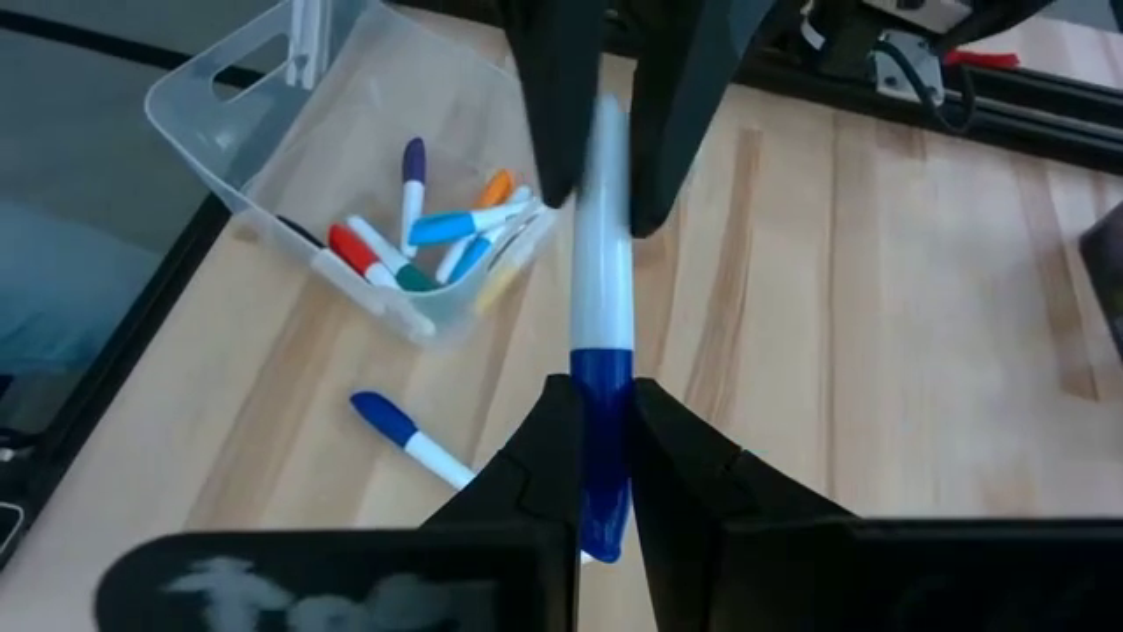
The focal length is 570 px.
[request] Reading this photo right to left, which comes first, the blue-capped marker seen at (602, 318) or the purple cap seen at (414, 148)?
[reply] the blue-capped marker
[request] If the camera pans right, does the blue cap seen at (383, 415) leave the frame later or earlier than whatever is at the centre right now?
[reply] earlier
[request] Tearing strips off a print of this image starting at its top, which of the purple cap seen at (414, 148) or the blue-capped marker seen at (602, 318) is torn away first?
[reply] the purple cap
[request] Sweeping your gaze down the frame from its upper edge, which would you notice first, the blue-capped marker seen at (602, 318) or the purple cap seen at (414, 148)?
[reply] the purple cap
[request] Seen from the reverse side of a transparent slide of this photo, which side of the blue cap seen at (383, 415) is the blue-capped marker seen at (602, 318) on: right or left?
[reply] left
